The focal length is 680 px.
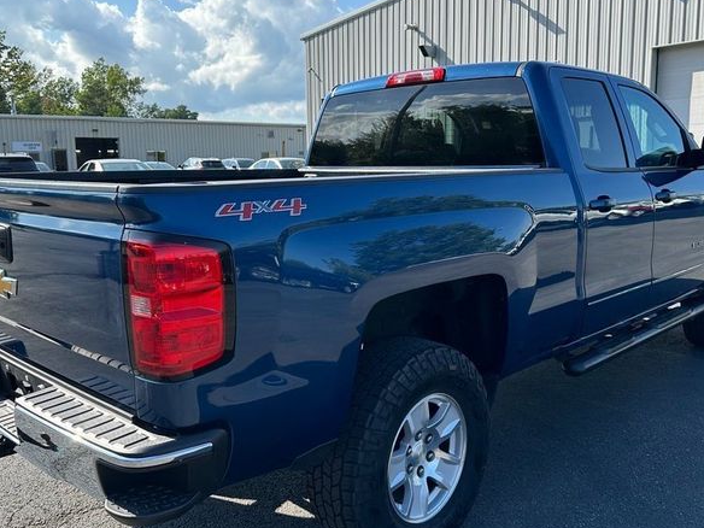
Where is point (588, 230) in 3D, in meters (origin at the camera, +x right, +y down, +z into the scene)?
(1.24, -0.17, 3.58)

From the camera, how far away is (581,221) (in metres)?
3.52

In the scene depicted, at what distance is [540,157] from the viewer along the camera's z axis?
3.57 m

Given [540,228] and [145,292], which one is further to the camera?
[540,228]

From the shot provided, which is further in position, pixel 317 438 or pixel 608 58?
pixel 608 58

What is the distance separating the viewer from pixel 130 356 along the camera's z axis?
209 cm

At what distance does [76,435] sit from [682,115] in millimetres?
17485

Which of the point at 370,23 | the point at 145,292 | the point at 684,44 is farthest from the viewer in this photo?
the point at 370,23

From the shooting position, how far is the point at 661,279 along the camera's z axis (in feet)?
14.5

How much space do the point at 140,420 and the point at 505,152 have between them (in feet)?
8.06

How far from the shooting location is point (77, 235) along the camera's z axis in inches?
86.7

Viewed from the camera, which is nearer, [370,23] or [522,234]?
[522,234]

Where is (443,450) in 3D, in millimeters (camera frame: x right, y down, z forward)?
(381, 782, 2856)

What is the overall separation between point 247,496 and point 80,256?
1.62 m

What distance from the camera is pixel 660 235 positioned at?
14.0ft

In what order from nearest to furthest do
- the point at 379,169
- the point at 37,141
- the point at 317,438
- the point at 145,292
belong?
the point at 145,292
the point at 317,438
the point at 379,169
the point at 37,141

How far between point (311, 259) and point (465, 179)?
37.4 inches

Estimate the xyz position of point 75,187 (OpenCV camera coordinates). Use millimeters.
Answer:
(-892, -247, 2176)

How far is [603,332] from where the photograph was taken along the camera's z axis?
3.96 meters

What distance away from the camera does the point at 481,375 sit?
3.25m

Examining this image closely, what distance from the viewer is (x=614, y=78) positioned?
13.9 feet

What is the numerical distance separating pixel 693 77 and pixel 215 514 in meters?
16.8

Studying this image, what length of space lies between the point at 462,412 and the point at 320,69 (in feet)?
76.0
